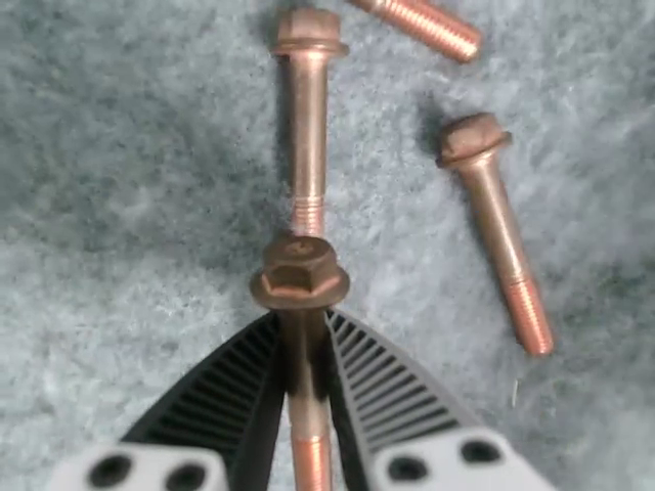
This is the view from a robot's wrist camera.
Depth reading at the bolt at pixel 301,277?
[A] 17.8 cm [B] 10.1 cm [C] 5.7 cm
[B] 10.1 cm
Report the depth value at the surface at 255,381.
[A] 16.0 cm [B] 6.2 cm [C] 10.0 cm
[C] 10.0 cm
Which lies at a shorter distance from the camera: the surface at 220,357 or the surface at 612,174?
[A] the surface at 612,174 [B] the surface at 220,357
[B] the surface at 220,357
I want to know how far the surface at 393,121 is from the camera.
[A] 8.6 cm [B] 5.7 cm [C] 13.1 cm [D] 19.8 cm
[C] 13.1 cm
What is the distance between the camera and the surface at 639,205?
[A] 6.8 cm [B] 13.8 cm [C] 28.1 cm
[B] 13.8 cm
